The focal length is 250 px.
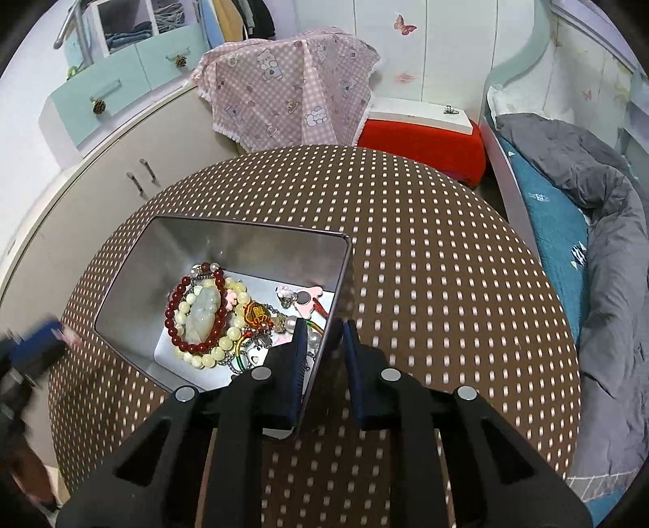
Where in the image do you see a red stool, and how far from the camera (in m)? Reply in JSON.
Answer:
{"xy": [426, 142], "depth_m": 1.068}

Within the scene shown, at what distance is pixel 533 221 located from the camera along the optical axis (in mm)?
551

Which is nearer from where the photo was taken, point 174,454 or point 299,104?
point 174,454

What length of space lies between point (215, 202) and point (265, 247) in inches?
6.01

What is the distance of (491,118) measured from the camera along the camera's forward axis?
917 mm

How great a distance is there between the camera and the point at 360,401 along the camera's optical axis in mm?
71

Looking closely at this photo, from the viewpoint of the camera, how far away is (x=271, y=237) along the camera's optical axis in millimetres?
132

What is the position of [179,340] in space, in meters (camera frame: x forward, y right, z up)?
(0.151, -0.102, -0.053)

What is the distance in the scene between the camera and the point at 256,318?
159mm

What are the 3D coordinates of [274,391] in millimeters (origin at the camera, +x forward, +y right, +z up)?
(72, -16, -40)

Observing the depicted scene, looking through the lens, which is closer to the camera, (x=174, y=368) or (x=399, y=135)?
(x=174, y=368)

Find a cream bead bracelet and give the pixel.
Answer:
(227, 337)

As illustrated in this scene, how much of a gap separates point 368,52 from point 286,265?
1322mm

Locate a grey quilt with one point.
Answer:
(609,228)

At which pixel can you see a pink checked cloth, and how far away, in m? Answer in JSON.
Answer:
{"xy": [288, 89], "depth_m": 0.713}

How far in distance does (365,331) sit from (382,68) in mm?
1514

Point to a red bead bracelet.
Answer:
(179,313)

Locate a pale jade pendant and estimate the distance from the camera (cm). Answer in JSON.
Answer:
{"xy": [203, 313], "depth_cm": 15.9}

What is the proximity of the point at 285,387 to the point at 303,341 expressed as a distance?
3.0cm

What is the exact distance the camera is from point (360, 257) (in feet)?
0.622

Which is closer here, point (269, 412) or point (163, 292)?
point (269, 412)

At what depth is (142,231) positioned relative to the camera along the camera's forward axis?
0.457 feet

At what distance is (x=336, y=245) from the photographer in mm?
123
